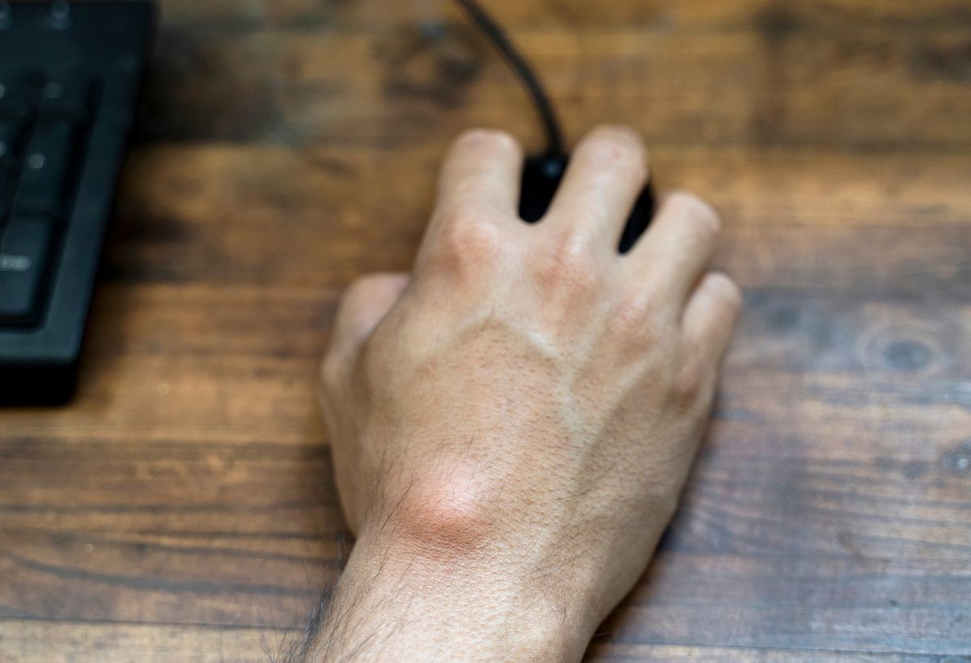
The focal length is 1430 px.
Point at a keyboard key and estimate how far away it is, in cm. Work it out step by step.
Position in the image: (47, 167)
Endpoints: (34, 213), (58, 121)
Size in pixels = √((58 − 34)² + (213 − 121)²) = 95 px
Physical size ≈ 3.2 cm
Distance from the camera = focal length × physical size ÷ size in pixels = 1430 × 3.2 ÷ 95 = 48.2 cm
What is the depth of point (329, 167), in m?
0.518
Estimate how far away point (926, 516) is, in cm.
43.6
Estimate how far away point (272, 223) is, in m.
0.504
